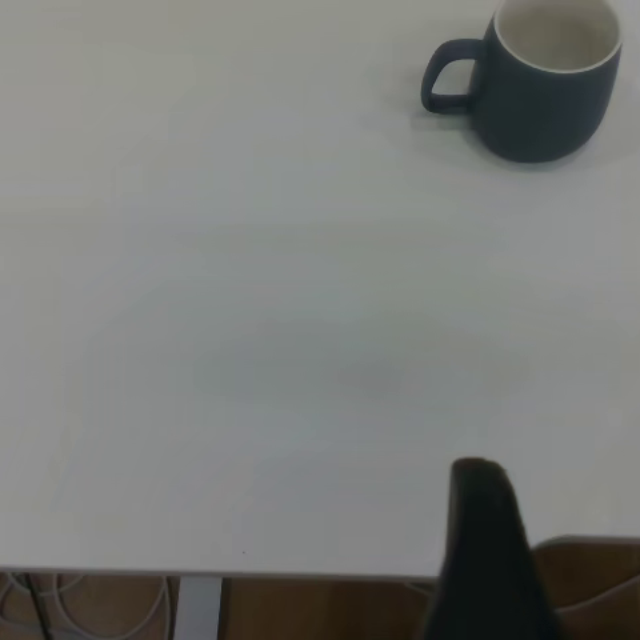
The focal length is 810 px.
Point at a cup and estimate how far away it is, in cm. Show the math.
Location: (547, 54)
Edges: (423, 81), (614, 81)
Size in pixels = 614 - 423 = 191 px
Real size ≈ 12.5 cm
Depth = focal length · real size / size in pixels = 810 · 12.5 / 191 = 53.0 cm
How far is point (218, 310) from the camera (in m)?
0.52
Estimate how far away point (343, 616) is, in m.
1.21
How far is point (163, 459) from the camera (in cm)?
48.0
